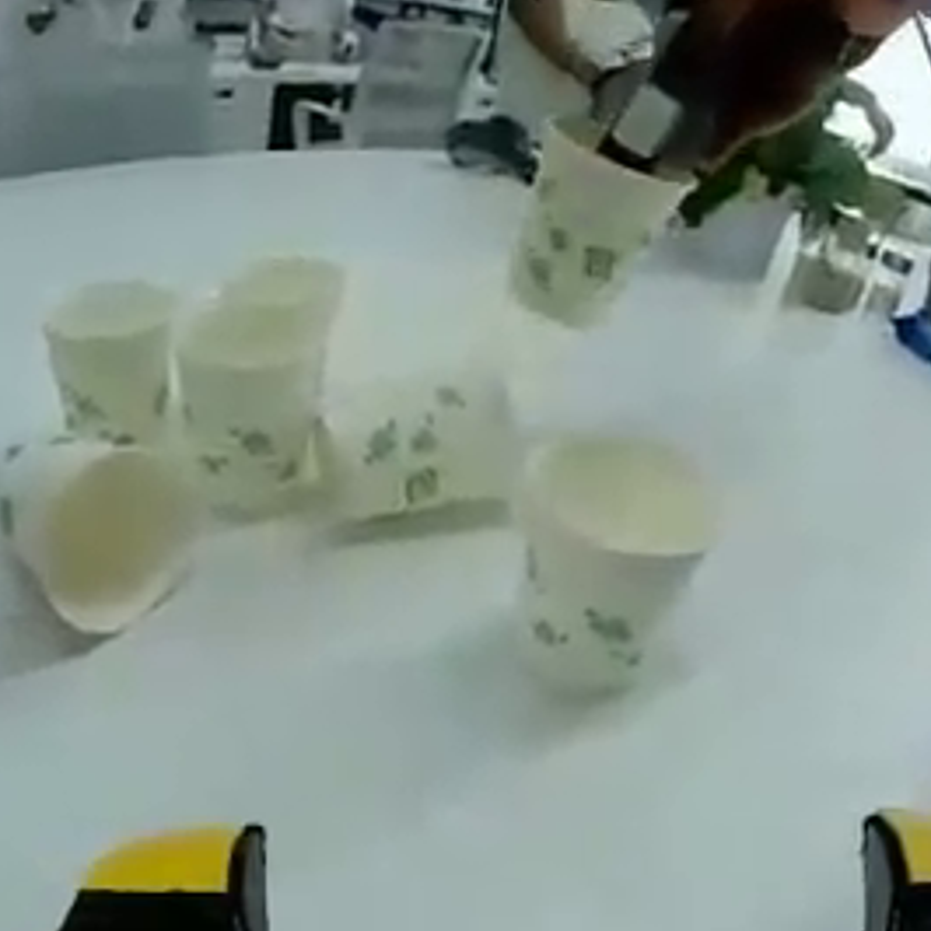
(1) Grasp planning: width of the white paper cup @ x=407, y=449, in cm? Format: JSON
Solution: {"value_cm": 5.8}
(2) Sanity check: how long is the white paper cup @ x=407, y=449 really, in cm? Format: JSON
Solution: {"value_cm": 8.8}
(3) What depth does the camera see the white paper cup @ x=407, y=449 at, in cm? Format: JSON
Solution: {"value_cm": 31.7}
